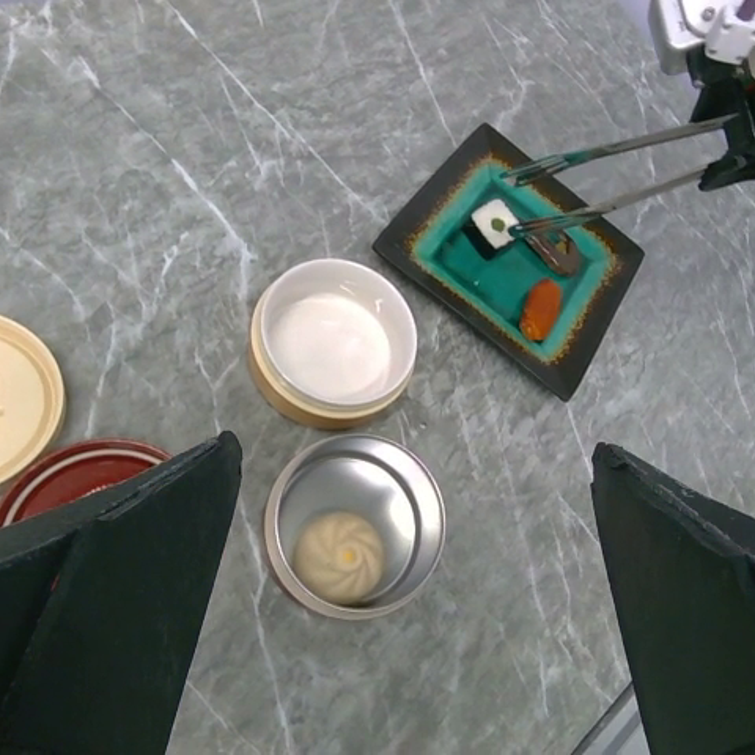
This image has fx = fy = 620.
Give the depth of the pale round bun relative to the camera. Use a full sentence. -> Along the camera's viewing axis, the pale round bun is 0.380 meters out.
How wide is the pale round bun, for grasping purposes? Use a full sentence. -> For the pale round bun, the width is 0.055 meters.
Given the cream lid at <2, 400> and the teal tray, return the one farther from the camera. Use a full sentence. -> Comparing how far the cream lid at <2, 400> and the teal tray are from the camera, the farther is the teal tray.
